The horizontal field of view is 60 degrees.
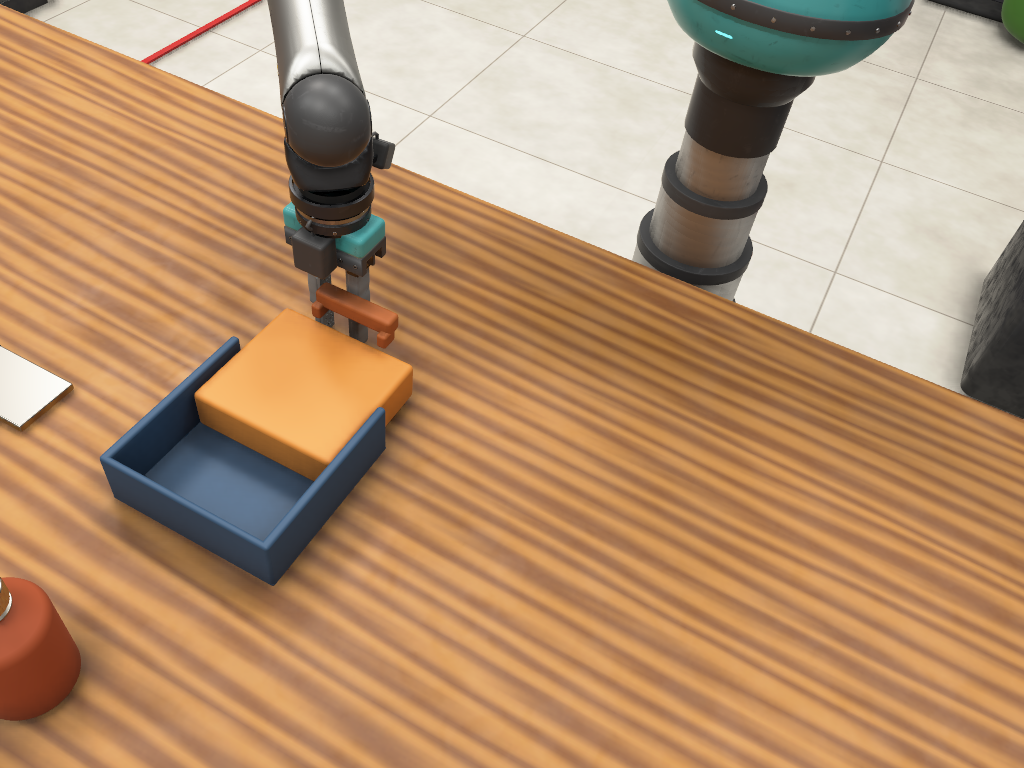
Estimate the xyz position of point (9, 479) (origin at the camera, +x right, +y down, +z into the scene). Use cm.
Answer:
(-41.1, 7.8, 73.1)

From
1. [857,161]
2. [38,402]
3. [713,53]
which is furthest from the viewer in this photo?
[857,161]

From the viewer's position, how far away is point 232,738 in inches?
24.14

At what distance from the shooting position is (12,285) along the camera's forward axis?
2.876ft

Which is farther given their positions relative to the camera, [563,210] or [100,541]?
[563,210]

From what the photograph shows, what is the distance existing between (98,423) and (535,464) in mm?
383

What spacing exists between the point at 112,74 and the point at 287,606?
0.80m

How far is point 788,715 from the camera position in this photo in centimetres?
66.5

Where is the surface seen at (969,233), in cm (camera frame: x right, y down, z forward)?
(125.9, -41.4, 246.0)

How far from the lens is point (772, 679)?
0.68 meters

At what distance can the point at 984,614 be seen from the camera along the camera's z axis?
74.1 centimetres

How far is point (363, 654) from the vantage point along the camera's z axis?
66.3cm

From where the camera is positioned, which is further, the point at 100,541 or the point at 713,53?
the point at 713,53

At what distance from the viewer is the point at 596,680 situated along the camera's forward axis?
0.67m

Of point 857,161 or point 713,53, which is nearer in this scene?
point 713,53

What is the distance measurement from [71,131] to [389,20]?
6.810 feet

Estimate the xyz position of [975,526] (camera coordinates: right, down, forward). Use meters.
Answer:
(0.416, 0.128, 0.802)

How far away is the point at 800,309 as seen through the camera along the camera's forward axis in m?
2.17

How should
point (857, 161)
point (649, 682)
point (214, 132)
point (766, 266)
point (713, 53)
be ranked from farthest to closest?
point (857, 161), point (766, 266), point (214, 132), point (713, 53), point (649, 682)

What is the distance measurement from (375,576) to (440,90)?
87.33 inches

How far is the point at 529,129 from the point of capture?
257.8 cm

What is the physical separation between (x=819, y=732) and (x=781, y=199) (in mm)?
2039

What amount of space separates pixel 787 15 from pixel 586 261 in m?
0.32
